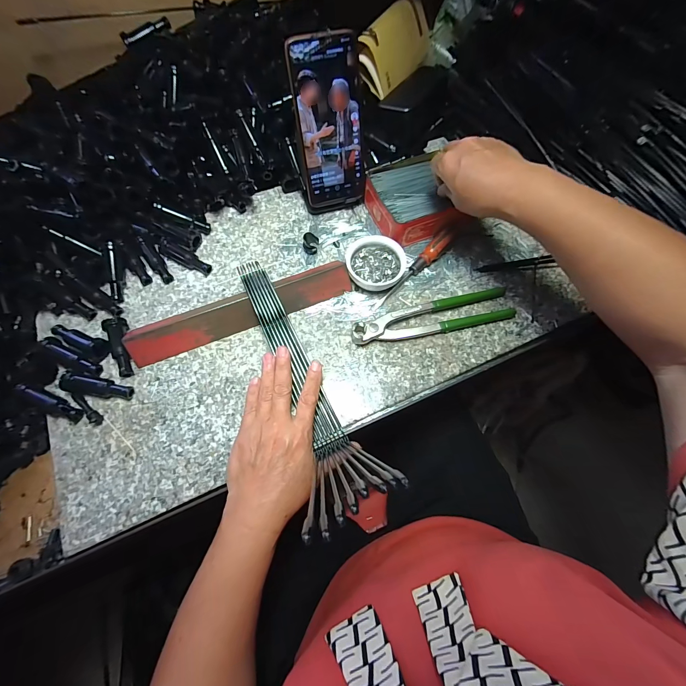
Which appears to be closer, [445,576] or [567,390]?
[445,576]

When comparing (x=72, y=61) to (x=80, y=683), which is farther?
(x=80, y=683)

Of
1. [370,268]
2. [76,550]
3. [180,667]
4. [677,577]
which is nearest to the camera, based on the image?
[677,577]

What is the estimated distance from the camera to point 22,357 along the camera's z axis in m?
0.360

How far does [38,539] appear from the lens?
32.1 cm

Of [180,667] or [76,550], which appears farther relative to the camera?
[76,550]

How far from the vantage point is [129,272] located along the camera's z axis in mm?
411

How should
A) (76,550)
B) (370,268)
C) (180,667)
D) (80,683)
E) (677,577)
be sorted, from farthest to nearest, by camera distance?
(80,683) → (370,268) → (76,550) → (180,667) → (677,577)

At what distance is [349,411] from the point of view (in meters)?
0.352

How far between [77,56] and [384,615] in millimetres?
749

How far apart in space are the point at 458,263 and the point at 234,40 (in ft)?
1.364

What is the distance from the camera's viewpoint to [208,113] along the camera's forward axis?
1.426 feet

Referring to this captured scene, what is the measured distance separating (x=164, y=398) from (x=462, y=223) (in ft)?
1.371

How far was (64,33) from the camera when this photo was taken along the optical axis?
426 mm

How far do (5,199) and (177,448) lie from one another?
0.359 metres

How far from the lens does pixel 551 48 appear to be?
445mm

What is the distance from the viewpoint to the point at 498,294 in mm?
416

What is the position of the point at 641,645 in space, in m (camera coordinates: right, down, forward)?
(0.156, 0.158, 0.170)

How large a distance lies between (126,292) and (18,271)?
0.397ft

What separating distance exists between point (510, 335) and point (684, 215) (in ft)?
0.782

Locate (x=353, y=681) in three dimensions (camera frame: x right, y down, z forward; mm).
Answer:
(7, 220, 212)

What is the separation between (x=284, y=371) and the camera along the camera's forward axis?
33.8 centimetres

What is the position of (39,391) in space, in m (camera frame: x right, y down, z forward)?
(-0.323, 0.052, 0.347)
